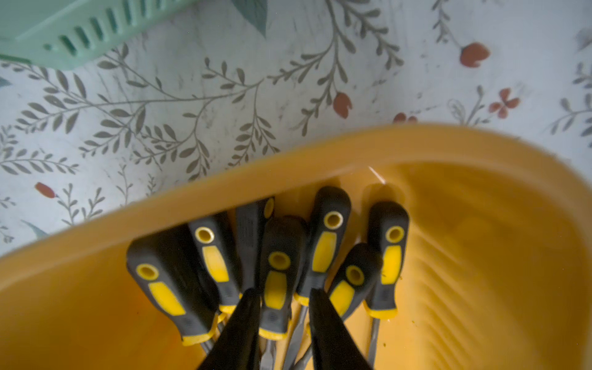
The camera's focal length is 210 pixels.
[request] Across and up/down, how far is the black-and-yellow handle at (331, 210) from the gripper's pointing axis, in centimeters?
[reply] right by 1.9 cm, up by 3.7 cm
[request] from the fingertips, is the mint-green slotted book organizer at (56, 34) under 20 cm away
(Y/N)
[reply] Y
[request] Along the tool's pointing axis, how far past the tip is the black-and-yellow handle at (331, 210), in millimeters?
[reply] 13 mm
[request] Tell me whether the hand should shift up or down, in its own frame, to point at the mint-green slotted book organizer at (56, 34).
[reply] up
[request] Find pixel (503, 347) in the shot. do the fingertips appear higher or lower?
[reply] higher
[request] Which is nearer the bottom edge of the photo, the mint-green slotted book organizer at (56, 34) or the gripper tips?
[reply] the gripper tips
